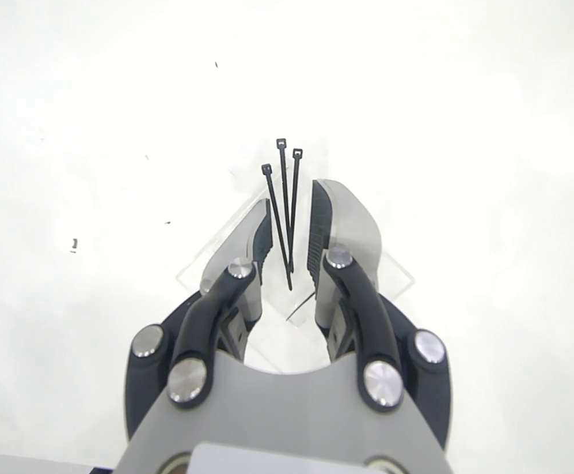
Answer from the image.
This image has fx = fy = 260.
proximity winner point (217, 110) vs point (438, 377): point (438, 377)
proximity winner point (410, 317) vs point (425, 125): point (425, 125)
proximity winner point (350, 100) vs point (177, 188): point (350, 100)
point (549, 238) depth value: 16.1 cm
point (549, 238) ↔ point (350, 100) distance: 15.0 cm
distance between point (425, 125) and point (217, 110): 13.1 cm
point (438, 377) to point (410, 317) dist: 13.1 cm
